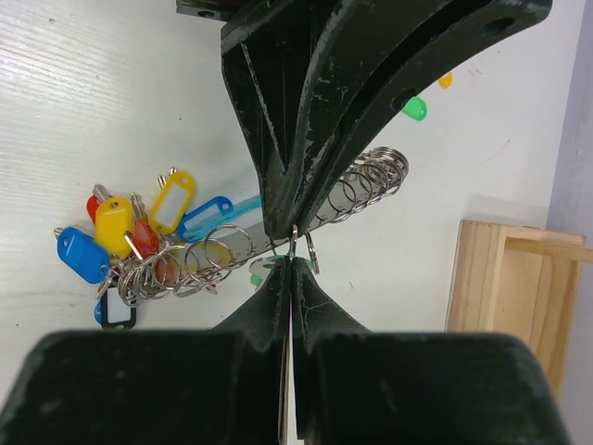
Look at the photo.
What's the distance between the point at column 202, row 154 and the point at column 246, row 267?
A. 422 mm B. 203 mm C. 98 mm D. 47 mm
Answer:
C
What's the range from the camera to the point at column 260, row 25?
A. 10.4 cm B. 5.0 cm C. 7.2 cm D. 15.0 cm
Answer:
A
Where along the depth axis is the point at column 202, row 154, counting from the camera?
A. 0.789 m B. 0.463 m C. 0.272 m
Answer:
C
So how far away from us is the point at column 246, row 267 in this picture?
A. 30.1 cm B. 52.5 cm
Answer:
A
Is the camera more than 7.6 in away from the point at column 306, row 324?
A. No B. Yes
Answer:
A
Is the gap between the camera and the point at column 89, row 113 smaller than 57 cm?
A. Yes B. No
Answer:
A
